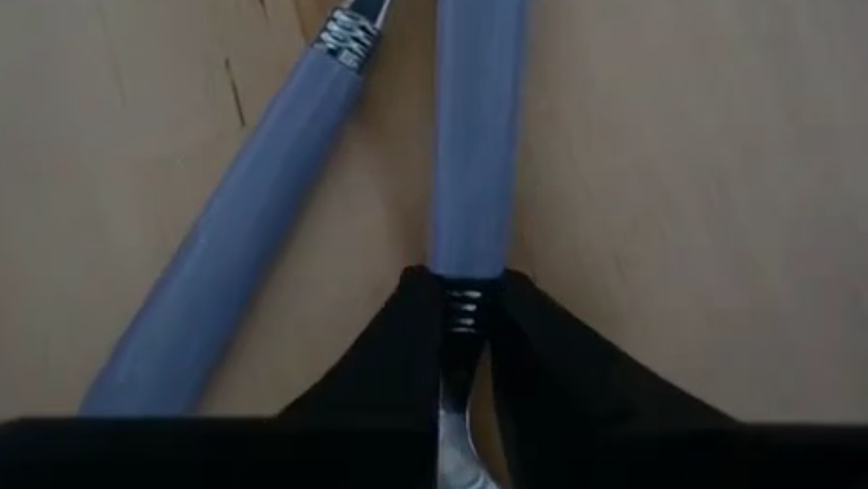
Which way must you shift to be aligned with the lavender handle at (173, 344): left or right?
Left

